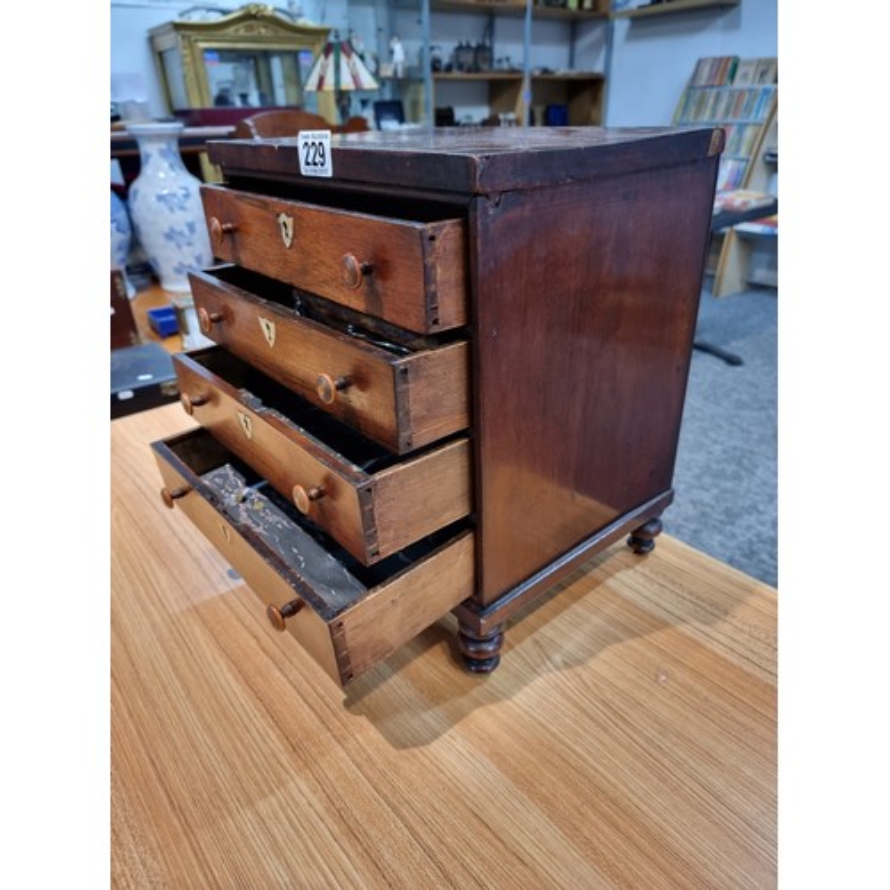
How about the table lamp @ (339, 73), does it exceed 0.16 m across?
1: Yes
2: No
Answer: 1: Yes
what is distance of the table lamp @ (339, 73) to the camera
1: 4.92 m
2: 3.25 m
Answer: 2: 3.25 m
